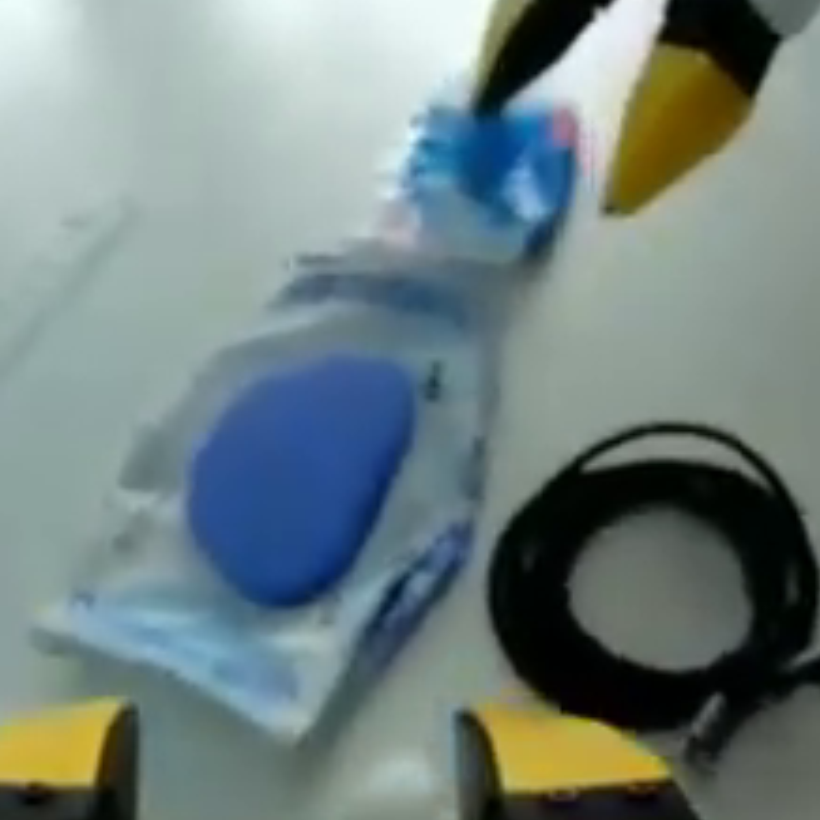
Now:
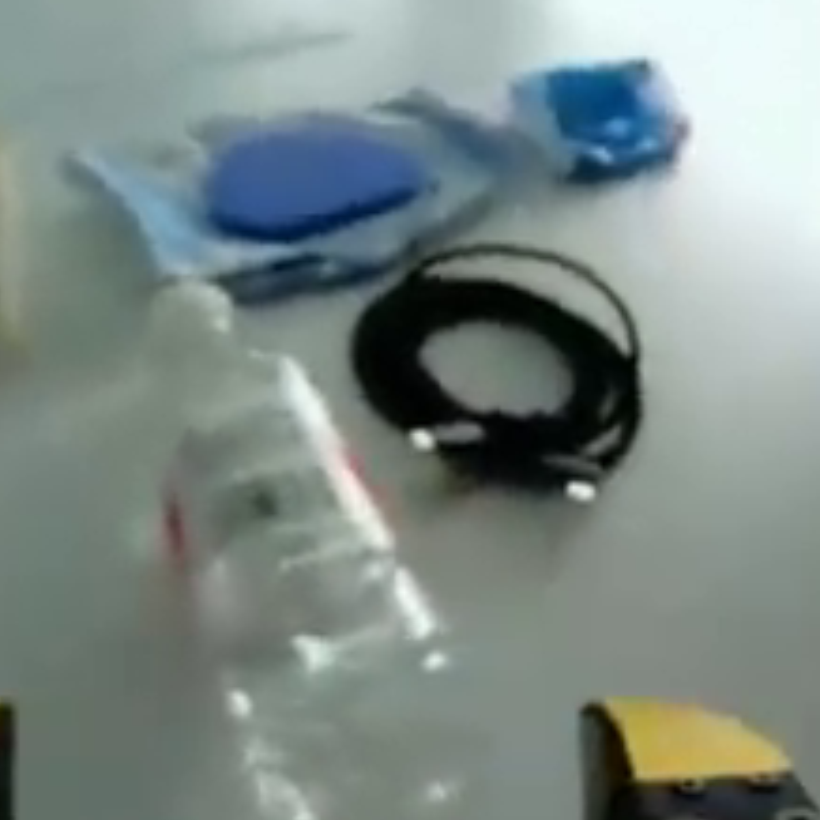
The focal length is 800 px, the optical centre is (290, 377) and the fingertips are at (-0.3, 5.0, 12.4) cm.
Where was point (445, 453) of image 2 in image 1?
[701, 747]
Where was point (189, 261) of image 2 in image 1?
[285, 695]
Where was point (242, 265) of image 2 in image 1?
[344, 655]
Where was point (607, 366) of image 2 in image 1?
[771, 530]
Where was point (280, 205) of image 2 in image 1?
[308, 528]
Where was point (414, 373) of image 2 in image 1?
[586, 644]
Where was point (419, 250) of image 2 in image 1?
[483, 490]
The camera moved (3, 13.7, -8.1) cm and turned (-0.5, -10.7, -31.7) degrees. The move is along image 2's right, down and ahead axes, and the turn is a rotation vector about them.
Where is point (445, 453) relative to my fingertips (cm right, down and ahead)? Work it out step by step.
Match in image 1: (701, 747)
Lens distortion: too large to triangulate
Estimated depth ≈ 25.3 cm
Right of the camera = (x - centre x) · depth / focal length = (445 - 290) · 25.3 / 800 = 4.9 cm
Down from the camera = (y - centre y) · depth / focal length = (453 - 377) · 25.3 / 800 = 2.4 cm
Offset = (right, down, depth) - fingertips = (4.9, 2.4, 25.3) - (-0.3, 5.0, 12.4) = (5.2, -2.6, 12.9) cm
Between the fingers? no
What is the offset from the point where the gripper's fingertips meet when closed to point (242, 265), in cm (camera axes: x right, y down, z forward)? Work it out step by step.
Match in image 1: (344, 655)
Lens distortion: small
Without the rotation = (344, 655) rotated by (0.5, 10.7, 31.7) degrees = (333, 678)
Disparity in y = 678 - 265 = 413 px
Pixels from centre = 678 - 377 = 301 px
Depth = (focal length · move down - pixels from centre · move ahead) / disparity = (800 · 13.7 - 301 · (-8.1)) / 413 = (10960 - (-2438.1)) / 413 = 13398.1 / 413 = 32.4 cm
Right of the camera = (x - centre x) · depth / focal length = (242 - 290) · 32.4 / 800 = -1.9 cm
Down from the camera = (y - centre y) · depth / focal length = (265 - 377) · 32.4 / 800 = -4.5 cm
Offset = (right, down, depth) - fingertips = (-1.9, -4.5, 32.4) - (-0.3, 5.0, 12.4) = (-1.6, -9.5, 20.0) cm
Between the fingers? no
